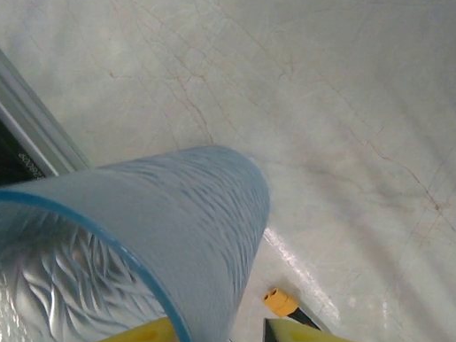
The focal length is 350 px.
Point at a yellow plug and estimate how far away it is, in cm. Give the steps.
Location: (278, 300)
Edges: (269, 291), (291, 313)
Apparent size = √((291 − 269)² + (313 − 291)²) = 31 px
Physical size ≈ 1.8 cm
Depth = focal length × physical size ÷ apparent size = 350 × 1.8 ÷ 31 = 20.3 cm
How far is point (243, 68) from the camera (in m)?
0.184
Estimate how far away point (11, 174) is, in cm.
24.7
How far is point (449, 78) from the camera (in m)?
0.154
